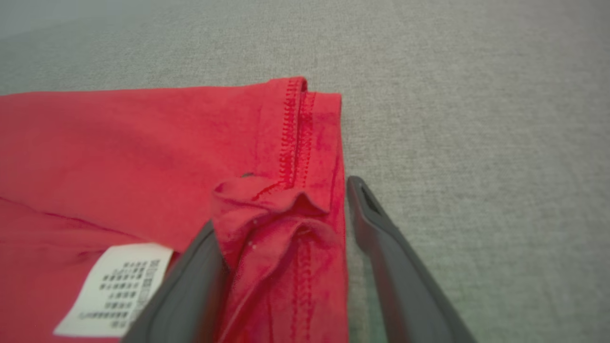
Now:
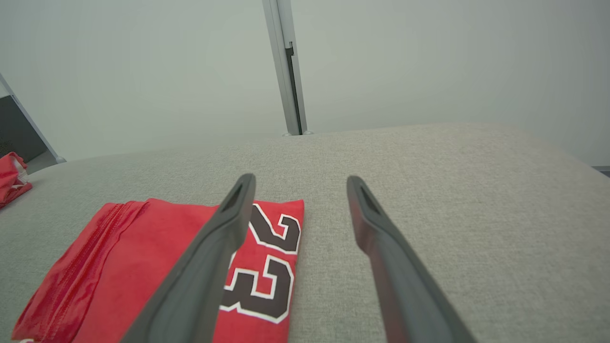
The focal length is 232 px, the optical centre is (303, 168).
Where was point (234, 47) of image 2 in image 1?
out of view
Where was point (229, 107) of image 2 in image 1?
out of view
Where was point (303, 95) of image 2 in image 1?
out of view
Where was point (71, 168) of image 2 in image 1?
out of view
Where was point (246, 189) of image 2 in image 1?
moved
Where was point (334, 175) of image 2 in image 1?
[288, 21]
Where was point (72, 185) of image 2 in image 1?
out of view
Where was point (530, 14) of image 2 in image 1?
out of view
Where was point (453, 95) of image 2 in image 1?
out of view
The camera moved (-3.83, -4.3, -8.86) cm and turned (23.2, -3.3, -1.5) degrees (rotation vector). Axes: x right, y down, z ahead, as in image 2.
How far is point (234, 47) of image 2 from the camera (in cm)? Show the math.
Match in image 1: out of view, so can't triangulate
Depth ≈ 62.2 cm
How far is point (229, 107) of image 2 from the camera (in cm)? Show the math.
Match in image 1: out of view, so can't triangulate
Depth ≈ 71.7 cm
